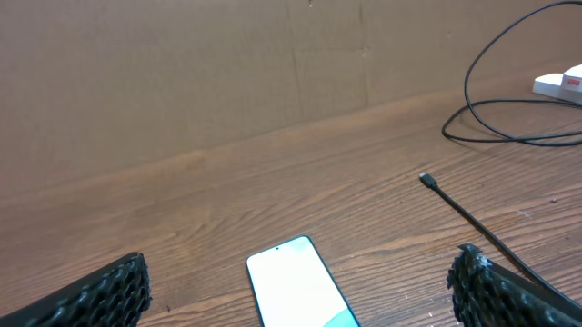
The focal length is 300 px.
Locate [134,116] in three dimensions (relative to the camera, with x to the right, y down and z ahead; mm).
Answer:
(-303, -91, 565)

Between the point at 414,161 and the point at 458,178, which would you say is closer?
the point at 458,178

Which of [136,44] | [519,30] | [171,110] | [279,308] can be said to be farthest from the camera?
[519,30]

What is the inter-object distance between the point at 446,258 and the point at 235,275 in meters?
0.21

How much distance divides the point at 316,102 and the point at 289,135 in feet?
0.33

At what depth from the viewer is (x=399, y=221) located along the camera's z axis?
1.115 feet

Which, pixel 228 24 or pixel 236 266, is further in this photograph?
pixel 228 24

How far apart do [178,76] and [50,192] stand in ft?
1.09

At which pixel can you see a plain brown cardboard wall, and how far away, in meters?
(182, 74), 0.552 meters

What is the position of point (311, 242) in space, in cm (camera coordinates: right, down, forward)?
(2.1, 8.7, 32.4)

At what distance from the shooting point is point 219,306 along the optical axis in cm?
28.3

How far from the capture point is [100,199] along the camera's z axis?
505 millimetres

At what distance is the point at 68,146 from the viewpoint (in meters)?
0.56

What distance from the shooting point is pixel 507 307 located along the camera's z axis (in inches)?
2.82

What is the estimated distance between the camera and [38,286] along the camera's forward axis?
1.146ft

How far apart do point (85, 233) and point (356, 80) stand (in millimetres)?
556

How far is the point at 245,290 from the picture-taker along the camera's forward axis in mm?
294

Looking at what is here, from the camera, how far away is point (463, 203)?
347 millimetres
